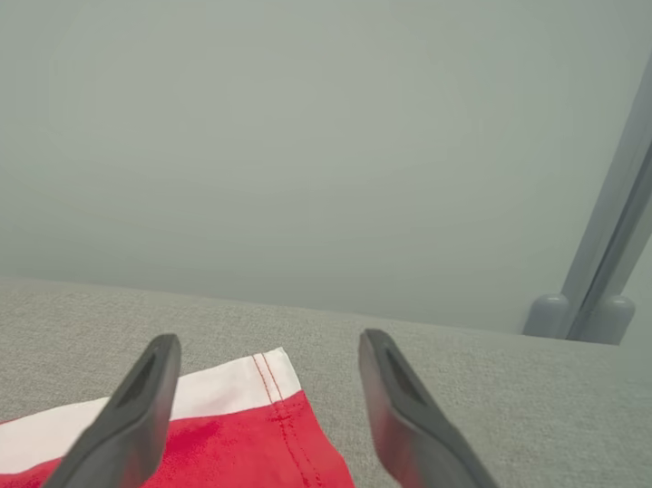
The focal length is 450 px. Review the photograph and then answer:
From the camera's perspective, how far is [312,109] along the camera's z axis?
1.317 feet

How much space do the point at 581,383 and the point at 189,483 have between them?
202mm

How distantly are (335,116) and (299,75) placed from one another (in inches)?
1.74

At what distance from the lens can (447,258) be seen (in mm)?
455

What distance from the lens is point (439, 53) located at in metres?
0.370

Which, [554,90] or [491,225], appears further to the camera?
[491,225]

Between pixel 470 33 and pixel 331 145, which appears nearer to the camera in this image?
pixel 470 33

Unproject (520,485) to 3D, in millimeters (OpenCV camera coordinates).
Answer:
(78, 97, 178)

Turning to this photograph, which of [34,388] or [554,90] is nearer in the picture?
[34,388]

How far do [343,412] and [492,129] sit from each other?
0.910ft

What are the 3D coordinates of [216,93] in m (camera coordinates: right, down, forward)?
(-0.099, -0.132, 0.408)

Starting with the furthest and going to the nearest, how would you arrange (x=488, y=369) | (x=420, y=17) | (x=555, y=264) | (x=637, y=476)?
(x=555, y=264)
(x=420, y=17)
(x=488, y=369)
(x=637, y=476)

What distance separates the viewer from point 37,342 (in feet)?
0.797

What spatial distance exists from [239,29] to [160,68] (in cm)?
8.3

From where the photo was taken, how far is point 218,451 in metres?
0.161

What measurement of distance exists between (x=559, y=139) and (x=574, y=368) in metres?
0.213

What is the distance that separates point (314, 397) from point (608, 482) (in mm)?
125

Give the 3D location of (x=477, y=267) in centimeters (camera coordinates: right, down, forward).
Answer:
(14.4, 2.5, 45.7)

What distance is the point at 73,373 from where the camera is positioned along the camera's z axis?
0.219 m

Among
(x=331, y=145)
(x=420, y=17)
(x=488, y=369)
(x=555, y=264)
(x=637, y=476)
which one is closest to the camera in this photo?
(x=637, y=476)

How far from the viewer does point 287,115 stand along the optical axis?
1.334 feet

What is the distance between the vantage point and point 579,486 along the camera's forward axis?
179 millimetres

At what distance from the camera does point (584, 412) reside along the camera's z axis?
219mm
